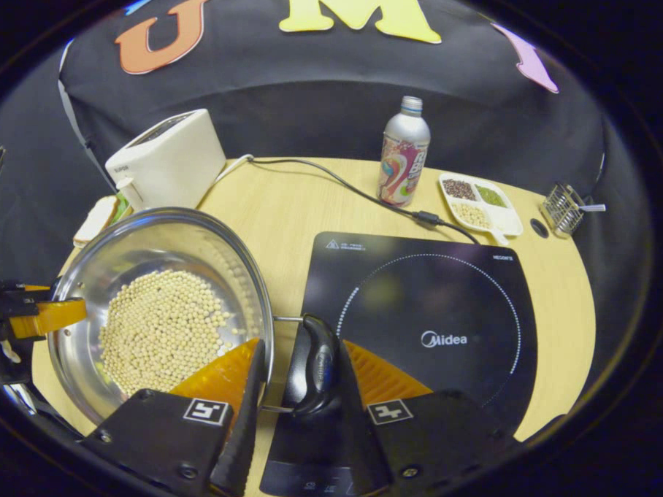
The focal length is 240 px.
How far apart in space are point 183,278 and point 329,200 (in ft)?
0.911

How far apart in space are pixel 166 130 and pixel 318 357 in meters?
0.499

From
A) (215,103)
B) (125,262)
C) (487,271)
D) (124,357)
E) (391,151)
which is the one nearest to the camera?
(124,357)

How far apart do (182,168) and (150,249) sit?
20.4 cm

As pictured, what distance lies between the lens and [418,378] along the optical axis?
170 millimetres

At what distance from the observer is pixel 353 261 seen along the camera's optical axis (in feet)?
0.841

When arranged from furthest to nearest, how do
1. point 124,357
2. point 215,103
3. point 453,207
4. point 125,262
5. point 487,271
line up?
point 215,103
point 453,207
point 487,271
point 125,262
point 124,357

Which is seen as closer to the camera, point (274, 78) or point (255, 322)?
point (255, 322)

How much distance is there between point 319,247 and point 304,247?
0.220 feet

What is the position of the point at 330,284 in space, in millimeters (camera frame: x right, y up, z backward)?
(-1, -41, -239)

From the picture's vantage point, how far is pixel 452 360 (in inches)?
6.99

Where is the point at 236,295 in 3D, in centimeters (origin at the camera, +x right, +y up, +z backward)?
(-7.8, -4.5, -18.3)

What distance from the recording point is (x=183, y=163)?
1.037 feet

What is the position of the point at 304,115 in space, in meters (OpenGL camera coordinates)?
(-0.053, 0.373, -0.498)

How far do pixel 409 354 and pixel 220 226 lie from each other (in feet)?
0.675

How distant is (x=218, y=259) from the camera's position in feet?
0.616

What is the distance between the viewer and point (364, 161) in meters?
0.492

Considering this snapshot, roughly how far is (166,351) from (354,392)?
177 millimetres

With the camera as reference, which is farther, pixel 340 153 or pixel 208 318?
pixel 340 153

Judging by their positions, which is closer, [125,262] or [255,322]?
[255,322]

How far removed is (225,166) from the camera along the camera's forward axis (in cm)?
49.5

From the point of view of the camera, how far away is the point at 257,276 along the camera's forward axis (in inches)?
5.89

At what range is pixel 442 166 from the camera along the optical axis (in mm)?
563
